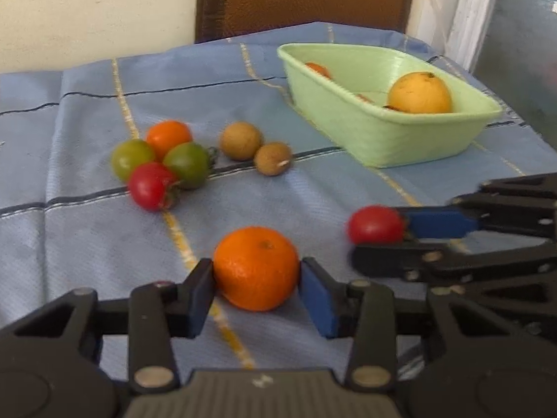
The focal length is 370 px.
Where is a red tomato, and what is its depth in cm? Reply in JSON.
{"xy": [374, 224], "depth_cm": 18.3}
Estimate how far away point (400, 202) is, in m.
0.237
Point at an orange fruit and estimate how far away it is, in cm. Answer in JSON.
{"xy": [257, 264], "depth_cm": 13.7}
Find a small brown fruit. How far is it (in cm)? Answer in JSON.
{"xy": [273, 159], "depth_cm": 23.6}
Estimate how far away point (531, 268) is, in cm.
11.6
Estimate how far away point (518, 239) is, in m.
0.216
